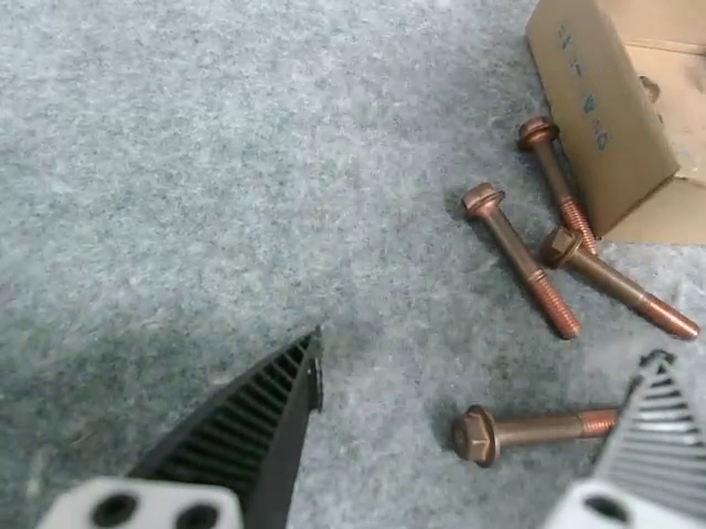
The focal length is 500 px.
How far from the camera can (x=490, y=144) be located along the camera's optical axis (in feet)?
0.797

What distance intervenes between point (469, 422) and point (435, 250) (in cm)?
7.2

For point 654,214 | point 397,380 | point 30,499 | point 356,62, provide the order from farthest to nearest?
point 356,62 > point 654,214 > point 397,380 > point 30,499

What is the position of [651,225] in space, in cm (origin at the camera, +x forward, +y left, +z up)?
(21.5, -12.9, 1.6)

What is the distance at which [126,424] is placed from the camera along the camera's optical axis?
0.503ft

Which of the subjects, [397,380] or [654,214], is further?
[654,214]

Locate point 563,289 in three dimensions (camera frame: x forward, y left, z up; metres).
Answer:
(0.208, -0.088, -0.011)

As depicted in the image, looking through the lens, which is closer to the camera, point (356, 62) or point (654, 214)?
point (654, 214)

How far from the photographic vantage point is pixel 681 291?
8.61 inches

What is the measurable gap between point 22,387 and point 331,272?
10.6cm

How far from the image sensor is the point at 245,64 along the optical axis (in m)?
0.240

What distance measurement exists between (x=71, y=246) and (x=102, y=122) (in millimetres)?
60

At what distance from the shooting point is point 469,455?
6.25 inches

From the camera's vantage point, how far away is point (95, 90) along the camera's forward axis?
8.46 inches

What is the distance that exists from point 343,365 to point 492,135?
14.3 cm

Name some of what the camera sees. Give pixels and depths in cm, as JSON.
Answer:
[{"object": "cardboard box", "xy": [601, 110], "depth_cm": 22.5}]

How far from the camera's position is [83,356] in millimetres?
160

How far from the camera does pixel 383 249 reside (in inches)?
7.92
